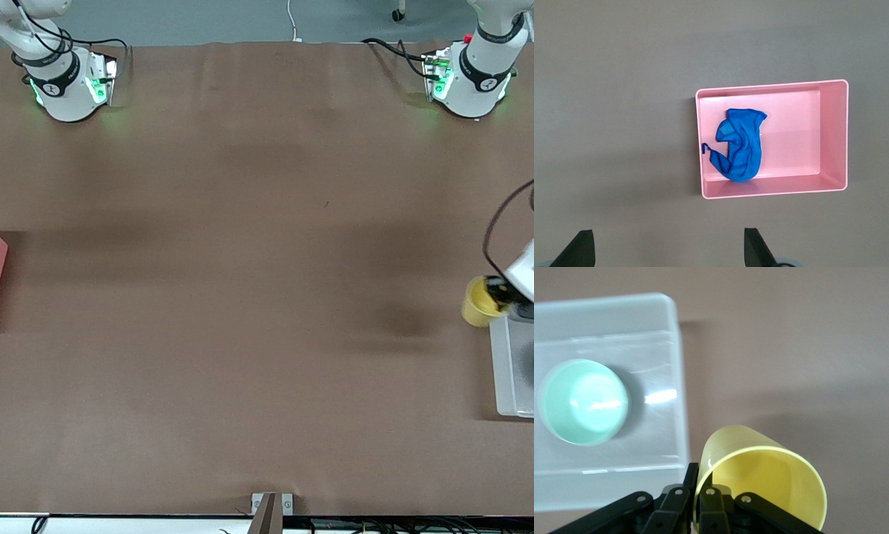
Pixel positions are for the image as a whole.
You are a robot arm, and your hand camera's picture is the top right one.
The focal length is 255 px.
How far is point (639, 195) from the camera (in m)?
0.672
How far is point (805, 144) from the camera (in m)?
0.641
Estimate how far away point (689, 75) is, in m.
0.625
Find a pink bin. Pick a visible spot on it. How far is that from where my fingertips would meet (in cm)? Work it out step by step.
Where the fingertips would meet: pixel (669, 233), depth ≈ 16.4 cm
Pink bin: pixel (833, 132), depth ≈ 58.3 cm
Forward = object depth − fingertip depth = 58.3 − 16.4 = 41.9 cm
Right of the fingertips ≈ 35.1 cm
Down from the fingertips ≈ -7.8 cm
Total distance = √(forward² + right² + down²) = √(41.9² + 35.1² + (-7.8)²) = 55.2 cm
